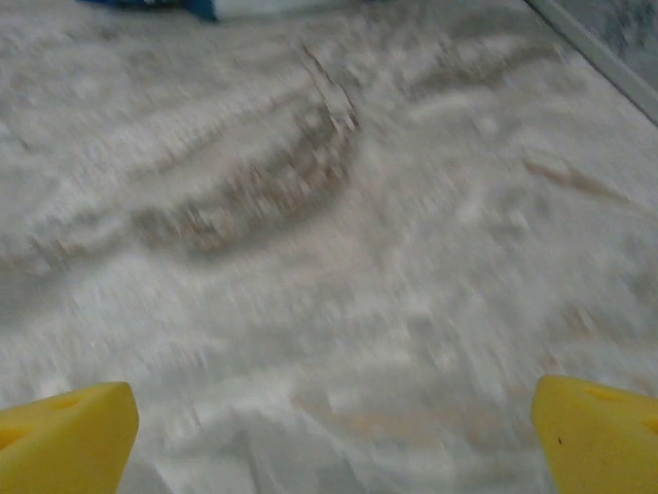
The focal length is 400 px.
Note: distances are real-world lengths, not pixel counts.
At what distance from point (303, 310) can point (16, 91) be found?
0.727 ft

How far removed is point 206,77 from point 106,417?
0.195 meters

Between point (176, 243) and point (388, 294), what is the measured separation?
9.2 cm

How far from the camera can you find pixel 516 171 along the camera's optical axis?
17.9 centimetres

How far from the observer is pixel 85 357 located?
0.149 meters

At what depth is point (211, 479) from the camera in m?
0.126

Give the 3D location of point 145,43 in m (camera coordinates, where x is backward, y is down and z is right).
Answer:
(-0.247, -0.126, -0.115)

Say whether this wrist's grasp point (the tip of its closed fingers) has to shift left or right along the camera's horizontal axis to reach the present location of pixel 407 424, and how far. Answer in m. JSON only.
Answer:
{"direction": "right", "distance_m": 0.024}

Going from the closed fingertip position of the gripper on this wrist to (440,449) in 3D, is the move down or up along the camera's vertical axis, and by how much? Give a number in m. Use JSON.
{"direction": "down", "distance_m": 0.028}

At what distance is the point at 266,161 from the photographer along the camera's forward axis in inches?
7.53

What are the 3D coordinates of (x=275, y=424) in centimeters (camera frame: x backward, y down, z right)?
(-13.3, 5.9, -1.8)

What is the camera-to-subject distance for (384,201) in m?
0.175

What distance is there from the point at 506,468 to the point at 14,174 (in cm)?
24.8

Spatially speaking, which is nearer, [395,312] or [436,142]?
[395,312]

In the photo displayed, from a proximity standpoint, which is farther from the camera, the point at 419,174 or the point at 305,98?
the point at 305,98

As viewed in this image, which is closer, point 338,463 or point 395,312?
point 338,463

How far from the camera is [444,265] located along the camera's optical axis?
15.8 centimetres

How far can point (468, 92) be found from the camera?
206 mm

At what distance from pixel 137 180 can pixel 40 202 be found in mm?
46

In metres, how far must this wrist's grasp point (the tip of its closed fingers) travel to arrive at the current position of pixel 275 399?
0.051

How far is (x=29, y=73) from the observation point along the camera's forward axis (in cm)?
23.9

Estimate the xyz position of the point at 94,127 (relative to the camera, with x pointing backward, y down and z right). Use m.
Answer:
(-0.212, -0.064, -0.126)

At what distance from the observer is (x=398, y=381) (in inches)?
5.40

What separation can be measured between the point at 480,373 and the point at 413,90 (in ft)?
0.476

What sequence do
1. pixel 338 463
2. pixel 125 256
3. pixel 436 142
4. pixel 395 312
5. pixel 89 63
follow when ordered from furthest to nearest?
pixel 89 63 → pixel 436 142 → pixel 125 256 → pixel 395 312 → pixel 338 463

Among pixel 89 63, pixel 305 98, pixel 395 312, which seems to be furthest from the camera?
pixel 89 63

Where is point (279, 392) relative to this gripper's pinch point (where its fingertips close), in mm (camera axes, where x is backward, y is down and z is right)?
(-45, 15, -19)
